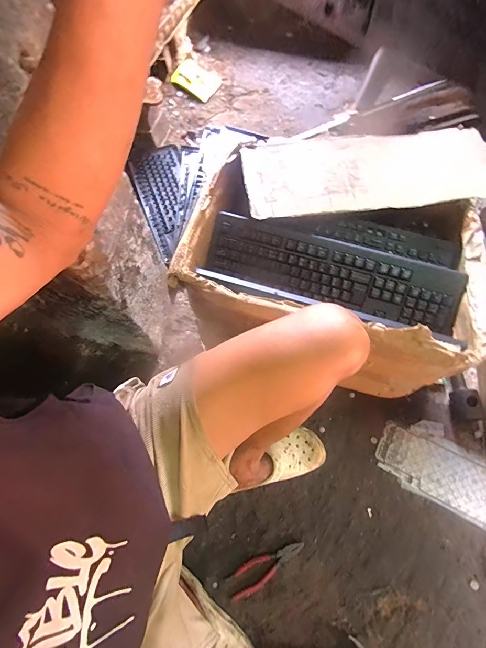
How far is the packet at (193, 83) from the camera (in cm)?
125.9
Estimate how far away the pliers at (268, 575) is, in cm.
67.3
